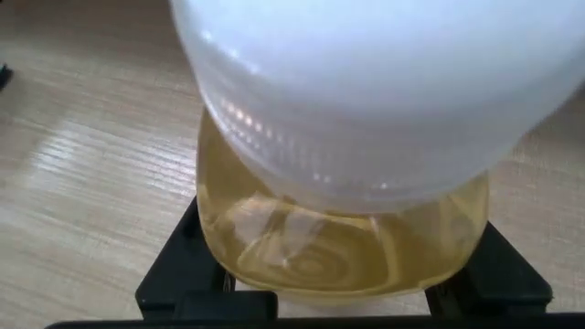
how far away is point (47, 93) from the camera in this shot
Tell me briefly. Depth: 24.9 cm.
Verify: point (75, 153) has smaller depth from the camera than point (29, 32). Yes.
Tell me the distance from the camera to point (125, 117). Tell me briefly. 23.7 cm.
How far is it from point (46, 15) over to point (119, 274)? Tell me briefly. Somewhere around 26.6 cm.
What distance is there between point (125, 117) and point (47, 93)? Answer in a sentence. The distance is about 7.8 cm.
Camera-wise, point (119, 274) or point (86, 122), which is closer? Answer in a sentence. Point (119, 274) is nearer.
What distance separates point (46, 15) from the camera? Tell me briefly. 28.6 cm.
